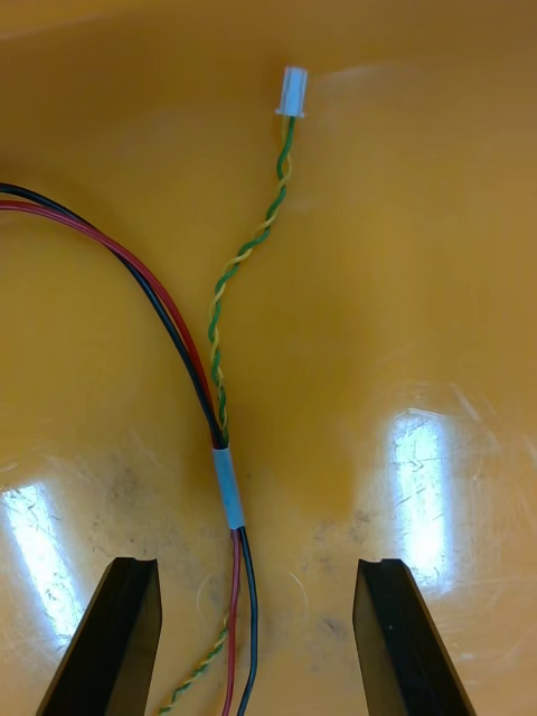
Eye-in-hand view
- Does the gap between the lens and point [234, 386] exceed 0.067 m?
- Yes.
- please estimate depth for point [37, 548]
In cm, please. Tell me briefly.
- Along the camera's viewing axis, point [37, 548] is 12.2 cm out.
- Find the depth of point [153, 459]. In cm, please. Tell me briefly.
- In camera coordinates, point [153, 459] has a depth of 11.4 cm.
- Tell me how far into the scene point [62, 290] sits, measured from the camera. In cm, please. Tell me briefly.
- Measured from the camera, point [62, 290] is 10.3 cm away.
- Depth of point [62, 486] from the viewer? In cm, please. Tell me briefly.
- The camera sees point [62, 486] at a depth of 11.7 cm.
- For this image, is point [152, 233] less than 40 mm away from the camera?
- No.
